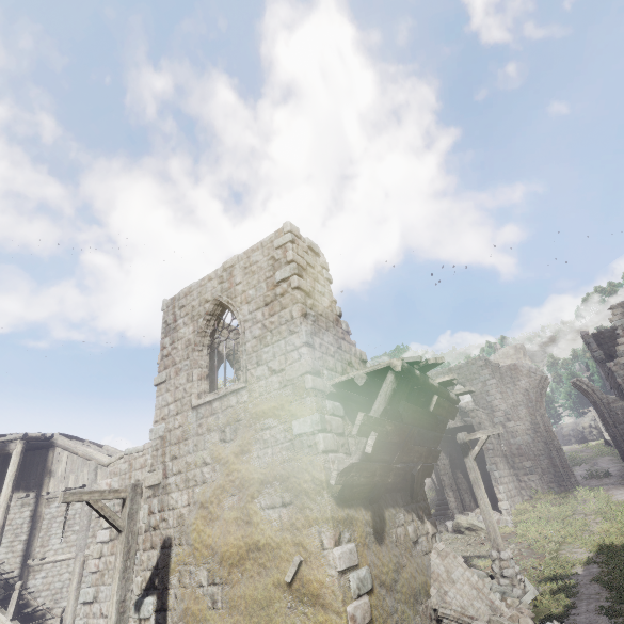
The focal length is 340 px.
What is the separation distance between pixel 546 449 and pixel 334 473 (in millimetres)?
24655

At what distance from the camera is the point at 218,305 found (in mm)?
11004

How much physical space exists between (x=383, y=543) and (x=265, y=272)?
7522 millimetres

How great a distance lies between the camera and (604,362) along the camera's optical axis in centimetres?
2557

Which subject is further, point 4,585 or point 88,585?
point 4,585

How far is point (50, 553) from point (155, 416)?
12.8 metres

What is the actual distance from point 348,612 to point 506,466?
73.8 ft

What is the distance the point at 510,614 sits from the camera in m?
8.02

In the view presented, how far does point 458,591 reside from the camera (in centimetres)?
866

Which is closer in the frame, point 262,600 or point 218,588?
point 262,600

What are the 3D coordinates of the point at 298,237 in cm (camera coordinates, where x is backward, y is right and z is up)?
(-1040, -42, 224)

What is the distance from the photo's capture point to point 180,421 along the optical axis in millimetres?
9922

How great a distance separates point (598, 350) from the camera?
2674 cm

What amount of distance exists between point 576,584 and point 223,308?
1315 cm

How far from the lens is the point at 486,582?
1000 cm

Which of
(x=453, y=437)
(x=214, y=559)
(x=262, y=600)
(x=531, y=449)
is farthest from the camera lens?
(x=453, y=437)

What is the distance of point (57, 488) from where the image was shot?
18095 millimetres

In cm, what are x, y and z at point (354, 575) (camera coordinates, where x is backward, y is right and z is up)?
(-622, 80, -492)

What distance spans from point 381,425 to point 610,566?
968 cm

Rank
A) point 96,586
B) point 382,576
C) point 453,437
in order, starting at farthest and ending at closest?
point 453,437 > point 96,586 > point 382,576

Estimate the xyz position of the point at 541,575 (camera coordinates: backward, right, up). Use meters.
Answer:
(-10.95, 7.62, -8.77)

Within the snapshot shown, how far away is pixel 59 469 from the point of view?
18.6 m
